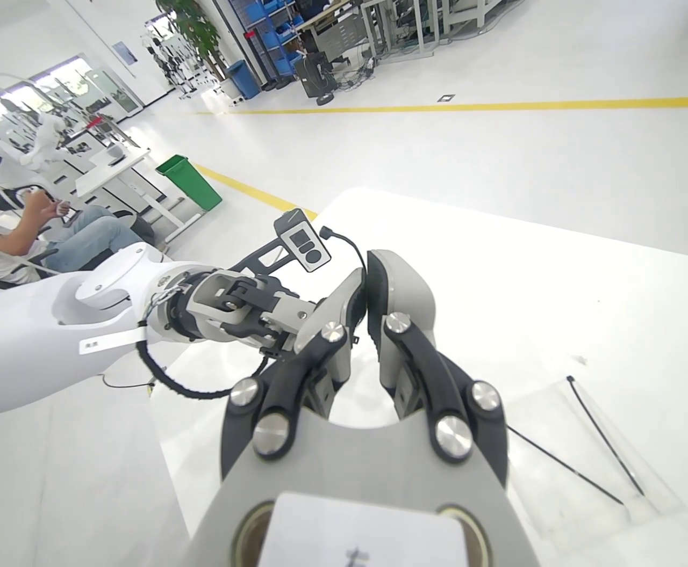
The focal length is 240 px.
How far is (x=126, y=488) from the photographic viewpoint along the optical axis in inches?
44.05

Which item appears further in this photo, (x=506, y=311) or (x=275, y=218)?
(x=275, y=218)

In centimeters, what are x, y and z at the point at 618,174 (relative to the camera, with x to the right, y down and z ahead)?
(122.1, -43.8, 115.0)

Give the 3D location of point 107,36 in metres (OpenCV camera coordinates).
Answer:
(-4.486, -4.004, 4.118)

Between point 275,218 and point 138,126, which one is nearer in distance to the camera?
point 275,218

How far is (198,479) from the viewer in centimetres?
31.0

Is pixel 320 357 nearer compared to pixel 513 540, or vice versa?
pixel 513 540

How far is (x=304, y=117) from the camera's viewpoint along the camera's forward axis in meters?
3.136

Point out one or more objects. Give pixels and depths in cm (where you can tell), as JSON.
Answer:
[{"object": "plant", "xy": [195, 20], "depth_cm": 396.2}, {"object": "white desk", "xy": [102, 178], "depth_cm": 188.9}, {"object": "clear plastic sheet", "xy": [581, 440]}, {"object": "green bin", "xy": [190, 182], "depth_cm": 220.6}]

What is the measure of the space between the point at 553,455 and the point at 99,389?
2.384 metres

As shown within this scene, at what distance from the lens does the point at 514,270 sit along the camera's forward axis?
34.0cm

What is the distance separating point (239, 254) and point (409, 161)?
4.797 ft

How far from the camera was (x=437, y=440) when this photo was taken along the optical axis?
5.6 cm

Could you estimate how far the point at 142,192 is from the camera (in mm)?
2263

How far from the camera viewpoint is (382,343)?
0.089m

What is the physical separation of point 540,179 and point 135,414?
257.7 centimetres

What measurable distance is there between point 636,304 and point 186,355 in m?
0.678

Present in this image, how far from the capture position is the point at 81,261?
1.559m
